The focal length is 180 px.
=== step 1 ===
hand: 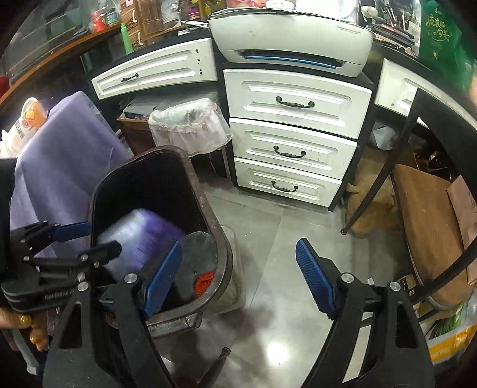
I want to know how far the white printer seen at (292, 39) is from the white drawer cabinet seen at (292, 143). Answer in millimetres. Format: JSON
{"answer_mm": 340}
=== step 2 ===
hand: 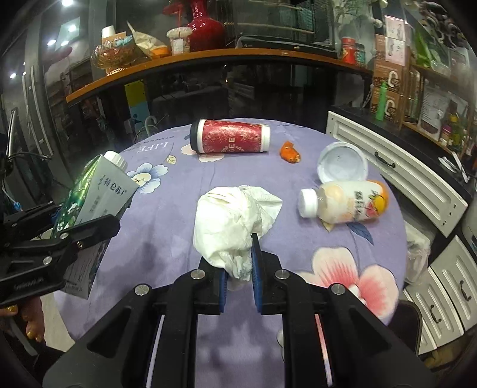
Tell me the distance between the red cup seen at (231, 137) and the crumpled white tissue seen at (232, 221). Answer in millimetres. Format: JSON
{"answer_mm": 319}
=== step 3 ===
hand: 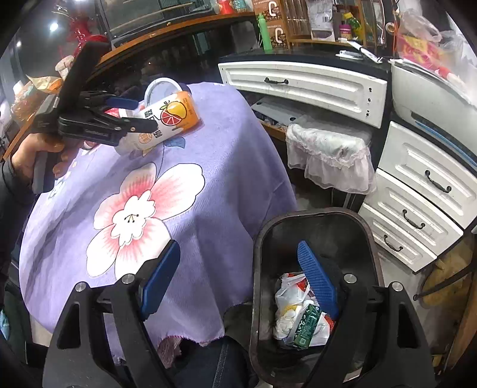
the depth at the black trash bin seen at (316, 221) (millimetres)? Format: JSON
{"answer_mm": 323}
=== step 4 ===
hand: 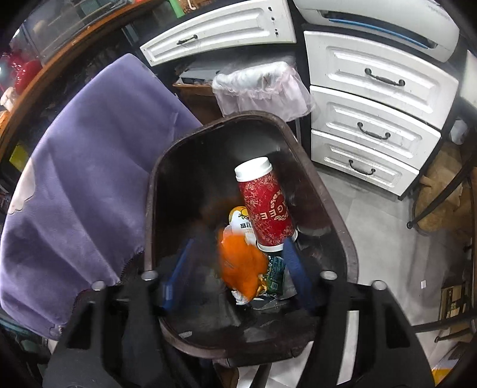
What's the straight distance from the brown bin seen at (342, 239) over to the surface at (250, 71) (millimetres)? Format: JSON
{"answer_mm": 564}
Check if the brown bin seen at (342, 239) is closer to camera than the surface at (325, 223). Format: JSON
{"answer": true}
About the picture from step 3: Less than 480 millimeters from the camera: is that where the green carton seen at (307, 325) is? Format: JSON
{"answer": true}
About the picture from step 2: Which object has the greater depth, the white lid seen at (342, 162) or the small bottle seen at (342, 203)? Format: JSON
{"answer": "white lid"}
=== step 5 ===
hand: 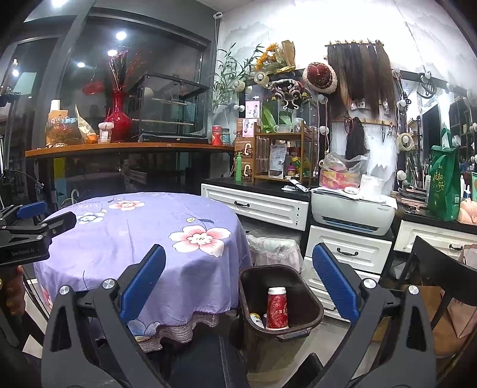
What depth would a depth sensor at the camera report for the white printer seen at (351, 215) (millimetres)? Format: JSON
{"answer_mm": 683}
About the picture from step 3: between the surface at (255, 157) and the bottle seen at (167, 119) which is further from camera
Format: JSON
{"answer": "surface at (255, 157)"}
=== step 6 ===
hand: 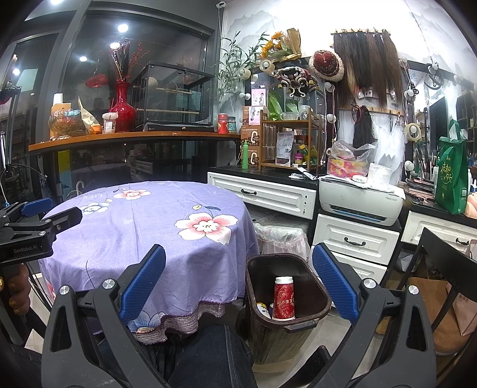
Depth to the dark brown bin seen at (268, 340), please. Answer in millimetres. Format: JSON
{"answer_mm": 375}
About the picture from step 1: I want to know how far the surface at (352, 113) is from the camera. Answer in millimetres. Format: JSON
{"answer_mm": 411}
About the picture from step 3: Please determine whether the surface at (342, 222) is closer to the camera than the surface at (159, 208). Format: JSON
{"answer": false}
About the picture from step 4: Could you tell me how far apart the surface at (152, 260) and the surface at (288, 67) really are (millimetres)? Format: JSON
{"answer_mm": 571}
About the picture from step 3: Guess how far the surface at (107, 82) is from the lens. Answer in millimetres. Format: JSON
{"answer_mm": 1426}
